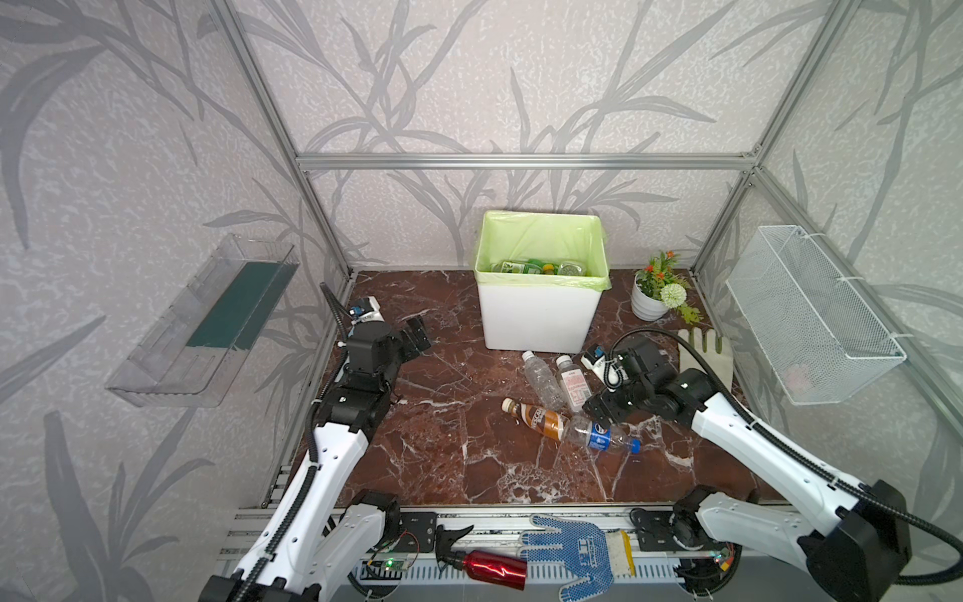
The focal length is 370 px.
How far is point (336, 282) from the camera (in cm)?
123.6
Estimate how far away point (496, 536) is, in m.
0.76
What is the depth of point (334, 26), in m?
0.76
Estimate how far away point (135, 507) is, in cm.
57.1
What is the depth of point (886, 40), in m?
0.67
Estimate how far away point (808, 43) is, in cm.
78.8
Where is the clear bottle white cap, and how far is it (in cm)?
(544, 384), 95.5 cm
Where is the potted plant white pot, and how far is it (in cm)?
(658, 289), 100.5 cm
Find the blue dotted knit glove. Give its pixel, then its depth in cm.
(584, 548), 72.6 cm
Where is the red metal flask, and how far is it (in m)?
(510, 572), 0.670 m
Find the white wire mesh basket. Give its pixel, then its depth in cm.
(813, 348), 79.2 cm
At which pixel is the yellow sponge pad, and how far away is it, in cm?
(619, 545), 73.0 cm
